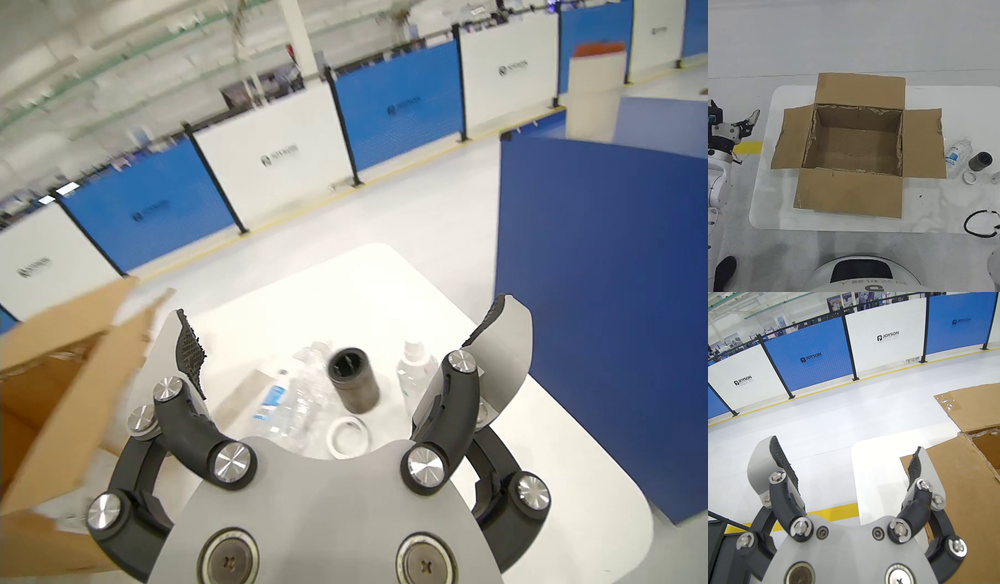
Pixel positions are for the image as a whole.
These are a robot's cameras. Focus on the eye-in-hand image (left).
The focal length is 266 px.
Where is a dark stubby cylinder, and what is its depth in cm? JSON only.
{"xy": [355, 383], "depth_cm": 28.3}
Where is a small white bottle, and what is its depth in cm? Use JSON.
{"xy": [415, 371], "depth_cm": 24.0}
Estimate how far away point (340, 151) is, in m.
2.94
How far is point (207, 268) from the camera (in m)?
2.64
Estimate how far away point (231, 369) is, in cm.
45.3
